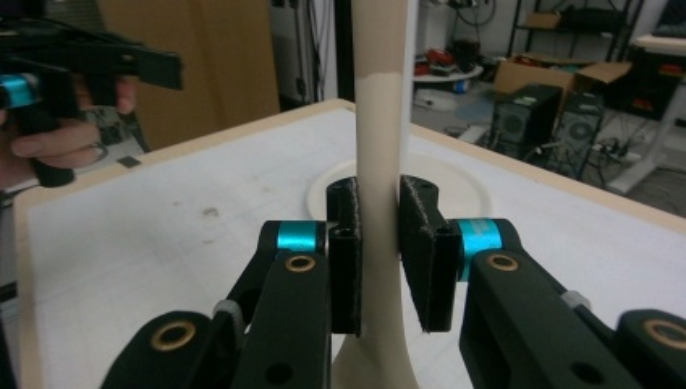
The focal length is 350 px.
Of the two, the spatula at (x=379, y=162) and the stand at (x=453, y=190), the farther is the stand.
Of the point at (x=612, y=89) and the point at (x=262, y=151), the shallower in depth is the point at (x=262, y=151).
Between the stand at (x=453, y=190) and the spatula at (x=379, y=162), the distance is 31.9 centimetres.
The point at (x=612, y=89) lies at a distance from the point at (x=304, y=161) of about 279.4 centimetres.
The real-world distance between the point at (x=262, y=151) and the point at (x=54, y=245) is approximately 27.7 centimetres.
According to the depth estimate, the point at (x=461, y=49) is 319.8 centimetres from the camera.
